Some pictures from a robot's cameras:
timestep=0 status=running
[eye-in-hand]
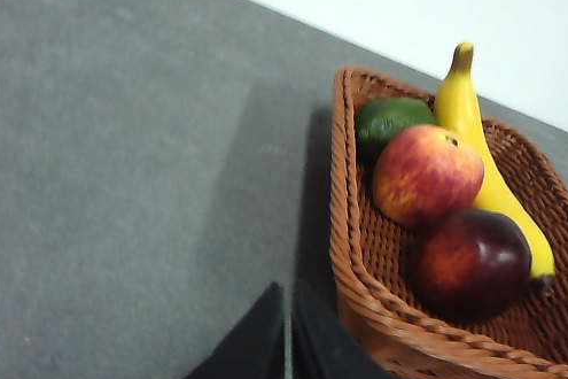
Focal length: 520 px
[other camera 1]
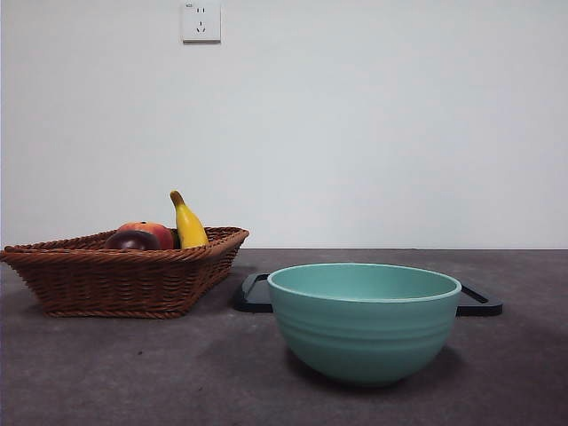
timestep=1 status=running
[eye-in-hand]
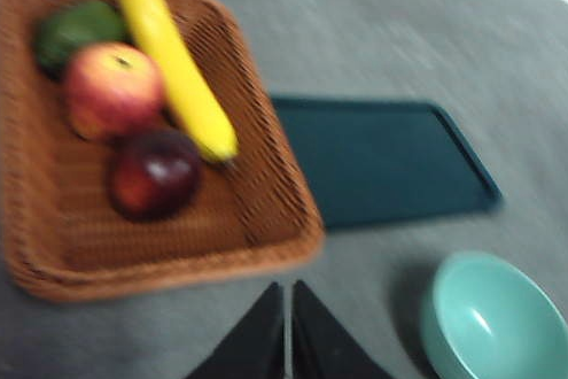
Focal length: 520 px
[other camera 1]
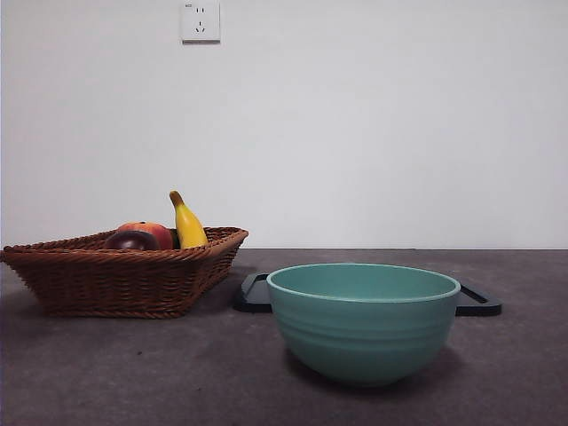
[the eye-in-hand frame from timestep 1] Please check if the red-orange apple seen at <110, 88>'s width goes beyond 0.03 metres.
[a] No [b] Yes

[b] Yes

